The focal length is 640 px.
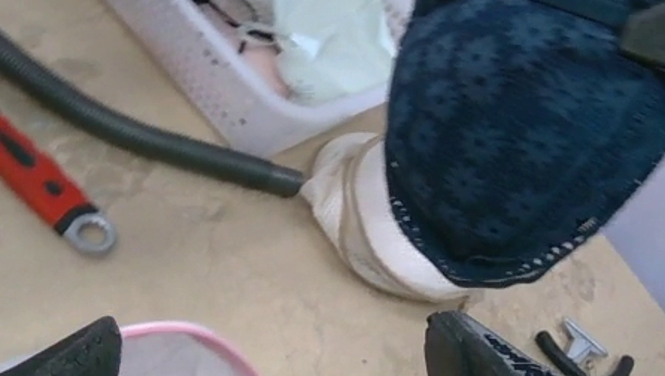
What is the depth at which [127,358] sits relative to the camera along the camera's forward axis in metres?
0.30

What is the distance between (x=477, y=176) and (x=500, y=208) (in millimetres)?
14

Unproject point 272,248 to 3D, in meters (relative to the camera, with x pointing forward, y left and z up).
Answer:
(0.507, 0.048, -0.048)

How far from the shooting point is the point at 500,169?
0.778 ft

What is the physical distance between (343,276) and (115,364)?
393mm

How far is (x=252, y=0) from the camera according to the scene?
64.0cm

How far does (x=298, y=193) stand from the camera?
0.56 metres

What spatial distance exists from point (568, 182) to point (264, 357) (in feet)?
0.92

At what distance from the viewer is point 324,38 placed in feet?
1.98

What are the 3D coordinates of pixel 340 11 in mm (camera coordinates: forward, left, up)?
(629, -7, 170)

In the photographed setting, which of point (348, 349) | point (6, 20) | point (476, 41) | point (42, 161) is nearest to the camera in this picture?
point (476, 41)

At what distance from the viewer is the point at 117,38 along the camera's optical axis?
574 millimetres

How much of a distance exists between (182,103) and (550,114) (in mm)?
398

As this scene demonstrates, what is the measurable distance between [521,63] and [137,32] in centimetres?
42.4

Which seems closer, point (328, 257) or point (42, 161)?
point (42, 161)

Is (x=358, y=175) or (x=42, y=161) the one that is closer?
(x=42, y=161)

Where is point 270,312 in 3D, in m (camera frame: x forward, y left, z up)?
(0.470, 0.046, -0.092)

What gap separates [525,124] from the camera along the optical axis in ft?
0.75

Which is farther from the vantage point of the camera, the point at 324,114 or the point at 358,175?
the point at 358,175

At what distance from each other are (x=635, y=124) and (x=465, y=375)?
135 mm

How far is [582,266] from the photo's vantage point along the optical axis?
696 mm

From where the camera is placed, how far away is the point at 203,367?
31.7cm

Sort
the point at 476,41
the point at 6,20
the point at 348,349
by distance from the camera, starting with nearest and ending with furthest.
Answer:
the point at 476,41, the point at 348,349, the point at 6,20
